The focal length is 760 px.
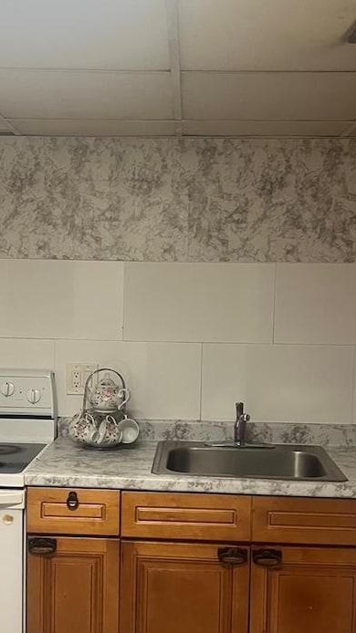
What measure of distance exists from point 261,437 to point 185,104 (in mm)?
1270

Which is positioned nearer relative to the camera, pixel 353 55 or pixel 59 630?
pixel 353 55

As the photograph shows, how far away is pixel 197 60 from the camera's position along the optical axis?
207 centimetres

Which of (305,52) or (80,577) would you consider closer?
(305,52)

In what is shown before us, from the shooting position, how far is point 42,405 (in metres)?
2.92

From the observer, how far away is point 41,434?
291 cm

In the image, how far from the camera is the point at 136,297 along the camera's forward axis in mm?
2975

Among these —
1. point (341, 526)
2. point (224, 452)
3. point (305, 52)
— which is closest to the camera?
point (305, 52)

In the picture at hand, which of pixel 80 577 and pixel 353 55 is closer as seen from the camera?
pixel 353 55

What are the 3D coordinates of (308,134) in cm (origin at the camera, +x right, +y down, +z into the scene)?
(48, -67, 288)

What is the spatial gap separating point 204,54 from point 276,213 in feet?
3.37

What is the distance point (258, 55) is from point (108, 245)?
114 cm

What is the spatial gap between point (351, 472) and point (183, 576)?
653 millimetres

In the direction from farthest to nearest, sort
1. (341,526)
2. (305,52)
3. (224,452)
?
(224,452) → (341,526) → (305,52)

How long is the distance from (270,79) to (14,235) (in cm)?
123

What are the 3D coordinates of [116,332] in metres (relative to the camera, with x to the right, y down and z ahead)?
(-0.24, 0.06, 2.98)

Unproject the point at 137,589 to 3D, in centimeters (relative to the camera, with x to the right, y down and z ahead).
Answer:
(-13, 88, 241)

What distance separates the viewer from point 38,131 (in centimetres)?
290

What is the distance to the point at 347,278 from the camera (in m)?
2.95

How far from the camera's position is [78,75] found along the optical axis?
220 cm

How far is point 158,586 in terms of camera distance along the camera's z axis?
7.88 ft

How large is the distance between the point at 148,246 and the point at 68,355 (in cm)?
53

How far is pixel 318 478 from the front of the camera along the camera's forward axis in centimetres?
244
